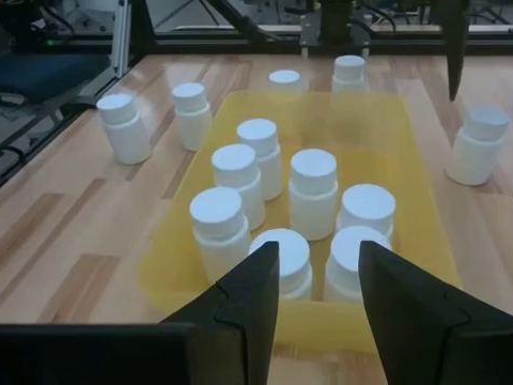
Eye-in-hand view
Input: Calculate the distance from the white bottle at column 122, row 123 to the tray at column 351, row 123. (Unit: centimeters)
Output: It's about 24.6 cm.
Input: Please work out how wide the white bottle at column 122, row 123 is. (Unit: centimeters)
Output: Just about 3.9 cm.
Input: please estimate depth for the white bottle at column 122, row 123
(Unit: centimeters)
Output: I'd say 36.6 cm.
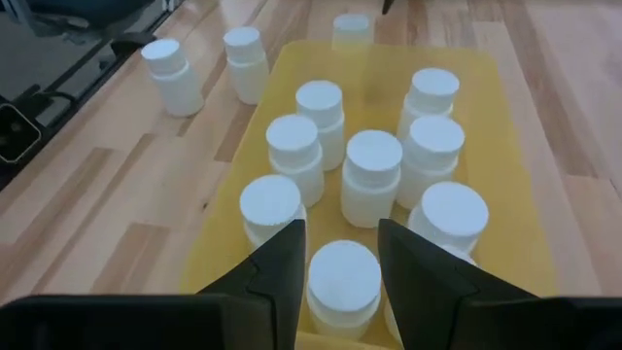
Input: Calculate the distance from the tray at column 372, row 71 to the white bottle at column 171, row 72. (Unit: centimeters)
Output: It's about 19.4 cm.
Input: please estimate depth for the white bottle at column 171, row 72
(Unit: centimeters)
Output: I'd say 30.1 cm.
